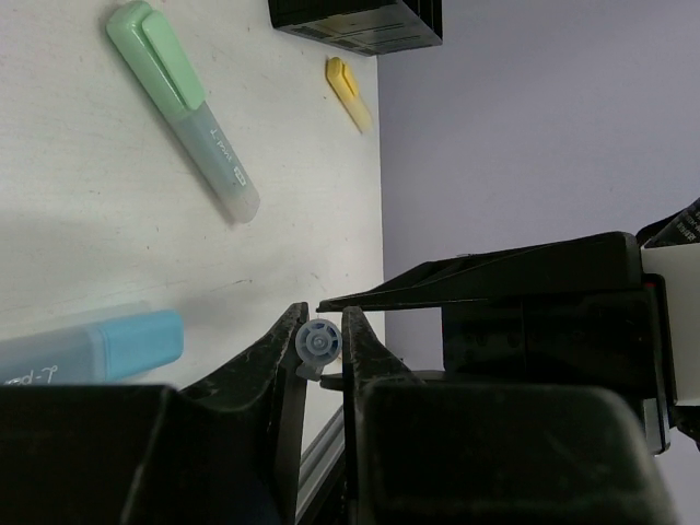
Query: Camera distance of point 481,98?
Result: Somewhere near 58.5 cm.
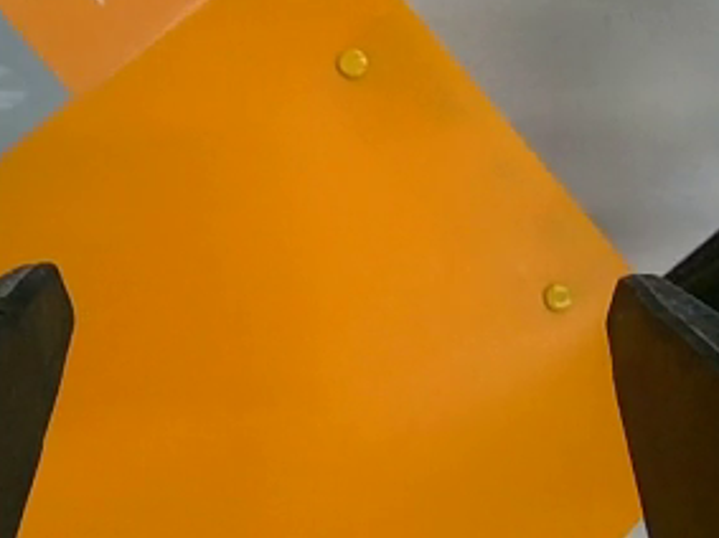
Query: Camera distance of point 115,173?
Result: Somewhere near 24.9 cm.
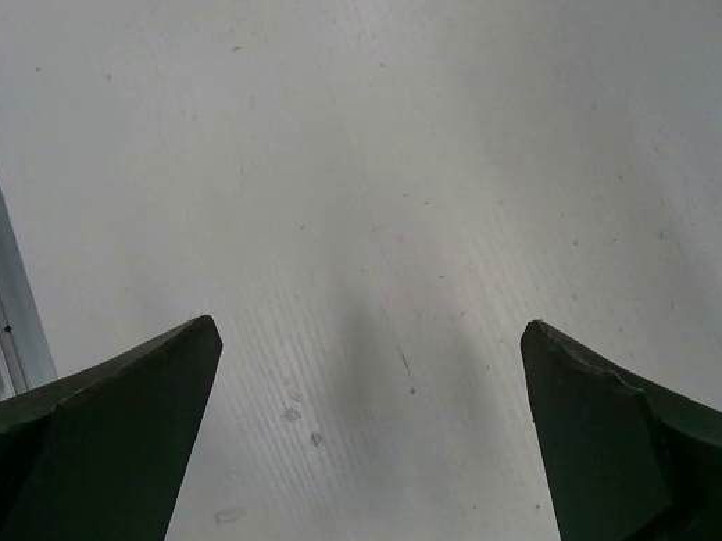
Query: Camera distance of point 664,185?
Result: Somewhere near 23.7 cm.
